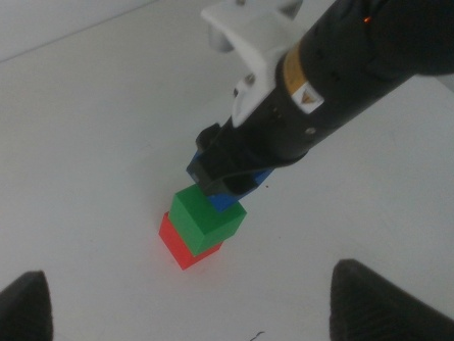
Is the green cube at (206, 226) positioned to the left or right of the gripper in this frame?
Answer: Going by the photo, right.
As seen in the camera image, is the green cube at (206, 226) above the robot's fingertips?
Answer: Yes.
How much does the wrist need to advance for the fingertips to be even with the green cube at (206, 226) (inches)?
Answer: Still 10.9 inches.
